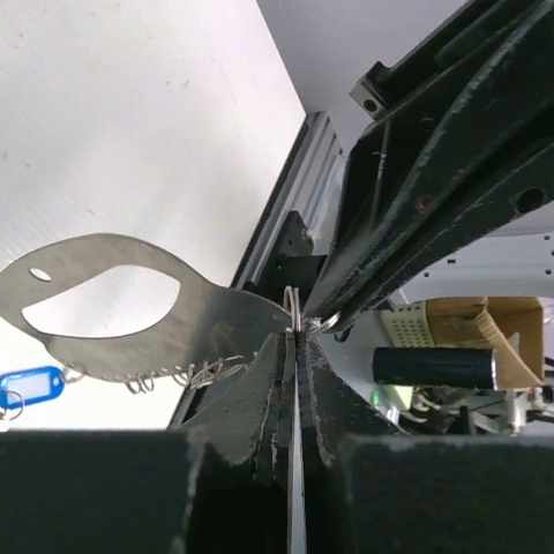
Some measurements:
<question>If this image were projected onto a thin translucent screen, which side of the black cylinder located at (459, 368) would the blue tag located at (28, 387) seem to be on, right or left, to someone standing behind the screen?</question>
<answer>right</answer>
<question>Stretching a string straight from the camera to each, which of the blue tag located at (28, 387) or the black cylinder located at (459, 368) needs less string?</question>
<answer>the blue tag</answer>
<question>If the camera may only move in a straight line, which of the blue tag located at (28, 387) or the black cylinder located at (459, 368) is the shorter trip to bump?</question>
<answer>the blue tag</answer>
<question>To make the blue tag located at (28, 387)'s bounding box enclose the black cylinder located at (459, 368) as well, do you extend it on the right or left side?</question>
<answer>right</answer>
